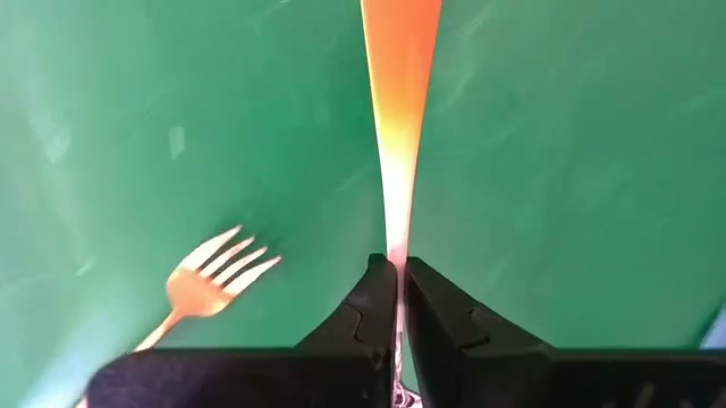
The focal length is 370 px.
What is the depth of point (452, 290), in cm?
8.1
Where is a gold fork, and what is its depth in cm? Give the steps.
Position in the image: (200, 292)
Opposite edges: (176, 267), (215, 313)
Apparent span = sqrt((215 - 176)**2 + (313 - 267)**2) = 60 px
True span ~ 2.7 cm
Distance from the camera = focal length * true span / apparent span = 370 * 2.7 / 60 = 16.7 cm
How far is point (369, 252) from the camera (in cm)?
15.4
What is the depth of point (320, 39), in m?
0.122
